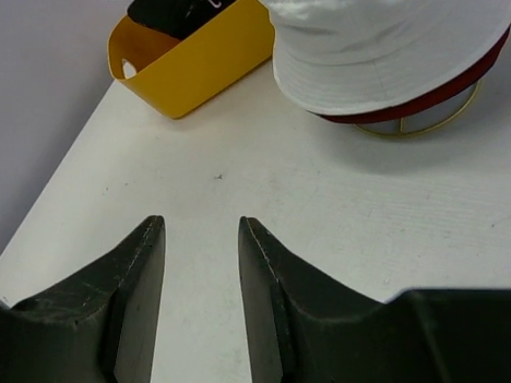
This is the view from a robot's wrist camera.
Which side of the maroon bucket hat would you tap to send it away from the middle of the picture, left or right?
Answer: Left.
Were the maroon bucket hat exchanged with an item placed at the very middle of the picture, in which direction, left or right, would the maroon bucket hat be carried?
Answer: Left.
